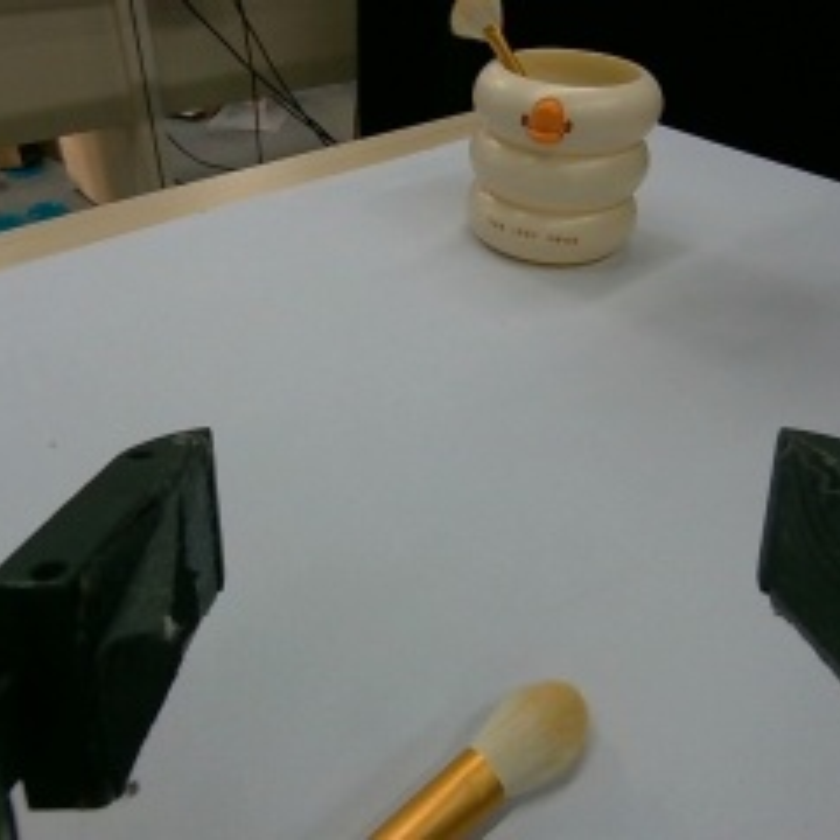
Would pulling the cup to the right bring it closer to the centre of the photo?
No
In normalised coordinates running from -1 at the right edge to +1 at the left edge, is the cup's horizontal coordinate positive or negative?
Negative
